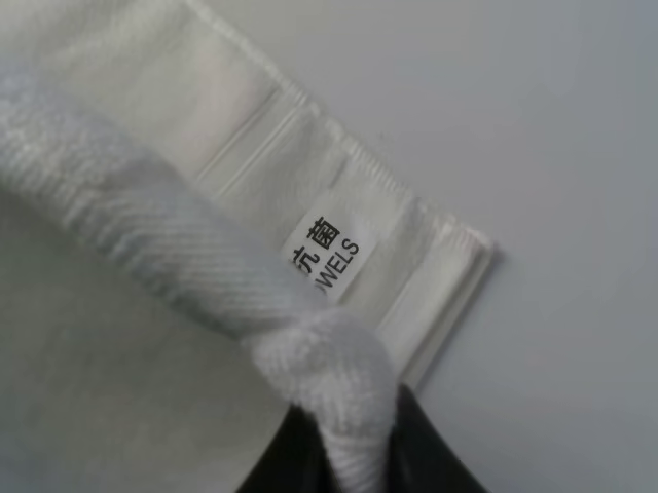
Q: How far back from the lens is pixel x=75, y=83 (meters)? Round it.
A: About 0.24 m
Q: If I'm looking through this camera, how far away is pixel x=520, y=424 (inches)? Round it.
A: About 10 in
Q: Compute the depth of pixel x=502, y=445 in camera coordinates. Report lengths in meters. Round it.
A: About 0.25 m
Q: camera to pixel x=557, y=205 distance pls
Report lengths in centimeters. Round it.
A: About 28 cm
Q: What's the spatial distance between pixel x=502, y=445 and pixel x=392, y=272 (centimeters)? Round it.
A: About 8 cm
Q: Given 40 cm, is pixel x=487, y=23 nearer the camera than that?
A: Yes
